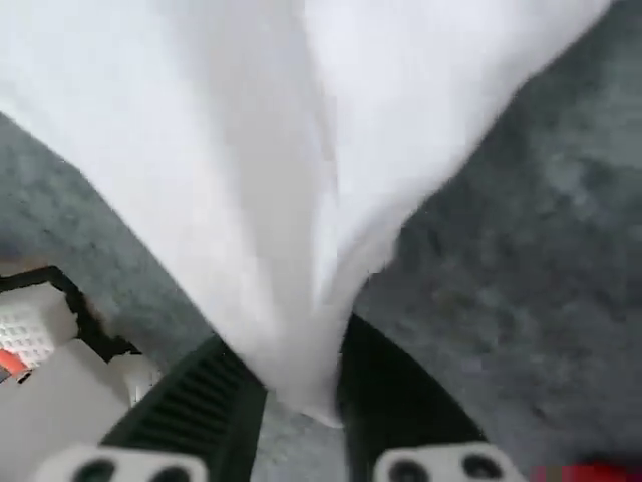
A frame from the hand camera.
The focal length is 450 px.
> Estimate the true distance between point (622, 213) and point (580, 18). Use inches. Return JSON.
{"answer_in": 1.7}
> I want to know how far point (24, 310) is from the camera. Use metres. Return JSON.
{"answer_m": 0.198}
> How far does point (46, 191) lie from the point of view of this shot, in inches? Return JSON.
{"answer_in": 6.5}
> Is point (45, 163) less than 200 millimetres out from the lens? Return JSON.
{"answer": true}
